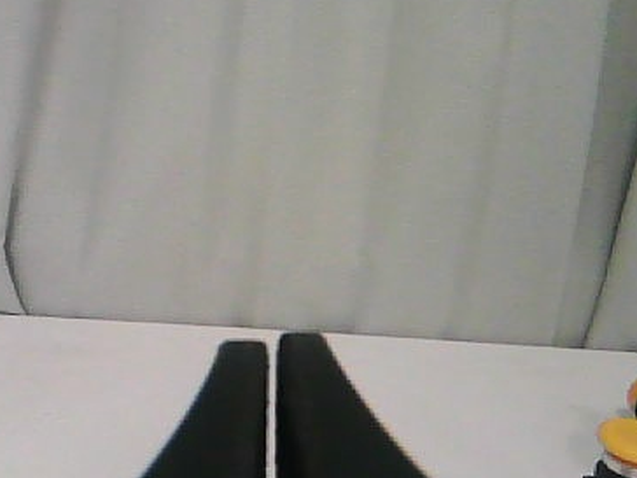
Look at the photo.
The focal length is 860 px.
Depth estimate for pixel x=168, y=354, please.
Approximately 63.9 centimeters.
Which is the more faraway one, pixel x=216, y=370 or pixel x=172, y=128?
Looks like pixel x=172, y=128.
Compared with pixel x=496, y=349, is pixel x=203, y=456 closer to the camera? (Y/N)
Y
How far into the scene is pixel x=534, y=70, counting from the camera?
Somewhere near 62.0 centimeters.
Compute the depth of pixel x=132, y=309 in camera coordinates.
About 67.9 centimeters from the camera.
